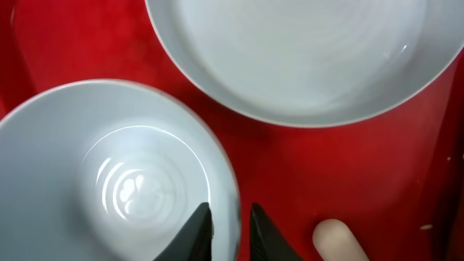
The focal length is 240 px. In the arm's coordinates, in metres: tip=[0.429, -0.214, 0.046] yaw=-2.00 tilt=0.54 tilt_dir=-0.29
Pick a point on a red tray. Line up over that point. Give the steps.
Red tray: at (366, 173)
Where the gripper would land: (231, 210)
Error right in the picture: about 0.077 m
Error up in the picture: about 0.013 m
Picture right, in the arm's axes = (cos(yaw), sin(yaw)) = (cos(-2.00), sin(-2.00)) = (-0.416, -0.909)
Picture up, in the arm's axes = (-sin(yaw), cos(yaw)) = (0.909, -0.416)
Move = error right * picture right + error up * picture up = 0.077 * (-0.416, -0.909) + 0.013 * (0.909, -0.416) = (-0.020, -0.075) m
Target = tip + move = (0.429, -0.214) + (-0.020, -0.075) = (0.409, -0.289) m
Length of the move = sqrt((-0.020)^2 + (-0.075)^2) = 0.078 m
Already lined up (within 0.02 m)? 0.078 >= 0.02, so no
